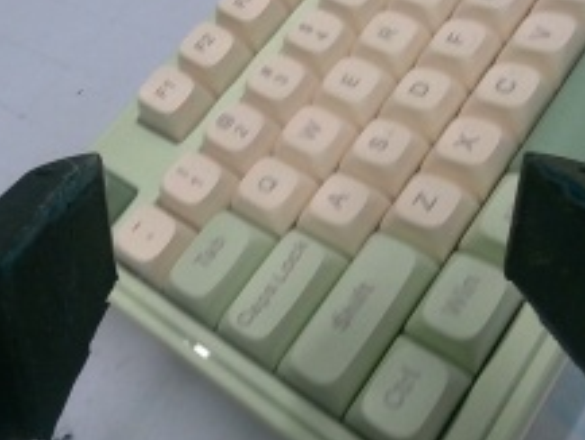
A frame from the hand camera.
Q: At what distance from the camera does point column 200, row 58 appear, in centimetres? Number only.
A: 17.4
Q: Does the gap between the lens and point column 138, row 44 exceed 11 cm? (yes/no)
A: yes
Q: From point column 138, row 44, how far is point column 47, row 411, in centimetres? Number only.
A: 20.2
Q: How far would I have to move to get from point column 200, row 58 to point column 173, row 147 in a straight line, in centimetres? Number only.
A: 2.8
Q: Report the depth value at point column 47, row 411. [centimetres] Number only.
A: 7.9
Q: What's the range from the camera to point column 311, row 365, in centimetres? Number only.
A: 12.5
